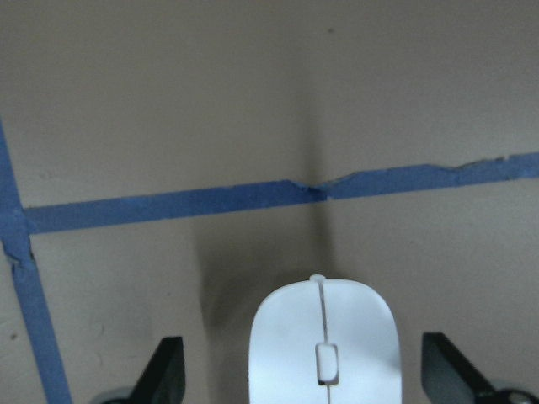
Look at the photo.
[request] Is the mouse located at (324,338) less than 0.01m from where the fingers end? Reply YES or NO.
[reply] NO.
